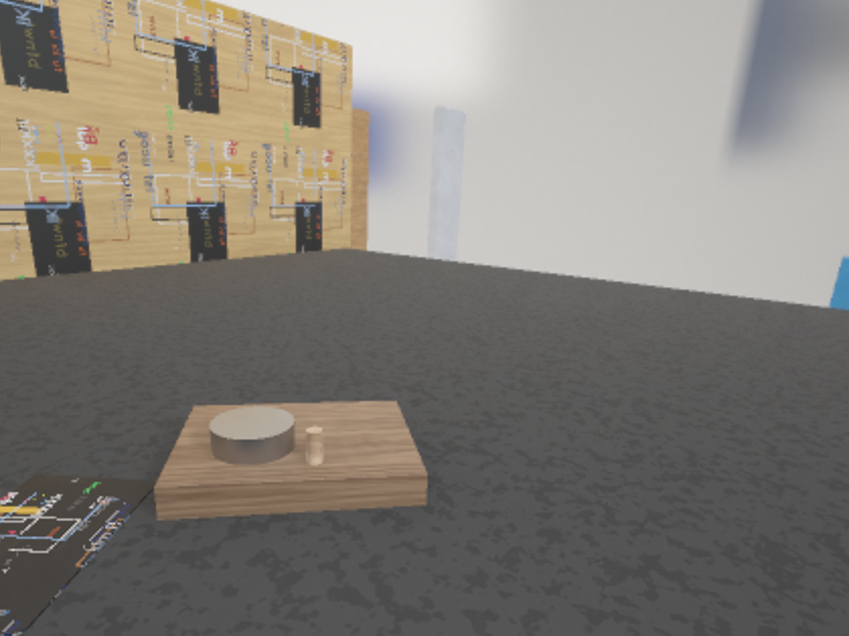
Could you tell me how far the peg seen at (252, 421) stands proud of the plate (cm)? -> 1.1
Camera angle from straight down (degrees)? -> 77
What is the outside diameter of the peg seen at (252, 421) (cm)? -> 3.5
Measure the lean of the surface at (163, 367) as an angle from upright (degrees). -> 90
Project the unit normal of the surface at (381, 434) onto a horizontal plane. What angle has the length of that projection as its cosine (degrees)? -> 90
